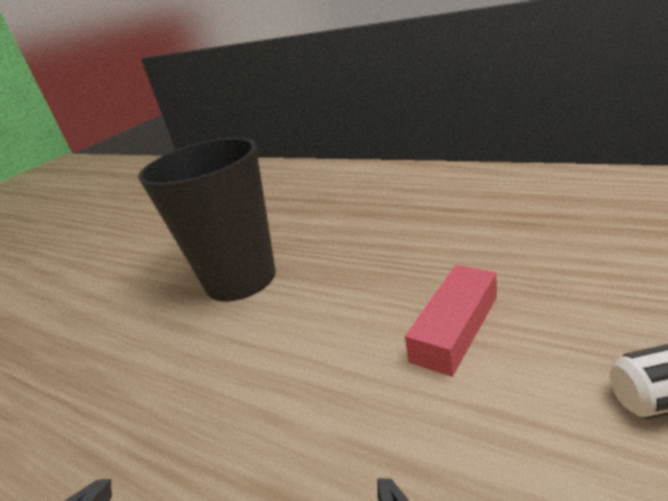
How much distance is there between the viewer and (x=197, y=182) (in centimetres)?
28.7

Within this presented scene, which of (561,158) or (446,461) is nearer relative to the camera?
(446,461)

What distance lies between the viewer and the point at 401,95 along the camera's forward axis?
75.8 cm

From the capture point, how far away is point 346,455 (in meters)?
0.221

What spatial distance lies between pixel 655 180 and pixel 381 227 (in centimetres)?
22.9

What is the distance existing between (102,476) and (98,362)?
0.100m

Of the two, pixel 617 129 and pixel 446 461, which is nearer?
pixel 446 461

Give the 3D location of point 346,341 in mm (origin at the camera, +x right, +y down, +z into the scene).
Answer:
(8, 57, 289)

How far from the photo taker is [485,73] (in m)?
0.676

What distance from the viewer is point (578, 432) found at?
0.686 feet

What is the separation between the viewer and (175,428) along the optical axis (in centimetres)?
25.5

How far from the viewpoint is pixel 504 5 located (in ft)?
2.033

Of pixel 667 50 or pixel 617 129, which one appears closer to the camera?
pixel 667 50

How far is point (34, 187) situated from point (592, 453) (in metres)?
0.798

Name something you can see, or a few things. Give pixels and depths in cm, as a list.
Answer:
- cup (215,214): 30.3 cm
- block (452,320): 25.7 cm

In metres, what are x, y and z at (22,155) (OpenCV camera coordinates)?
(-0.546, -0.166, 0.810)

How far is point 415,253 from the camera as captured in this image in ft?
1.174

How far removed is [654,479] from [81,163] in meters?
0.854
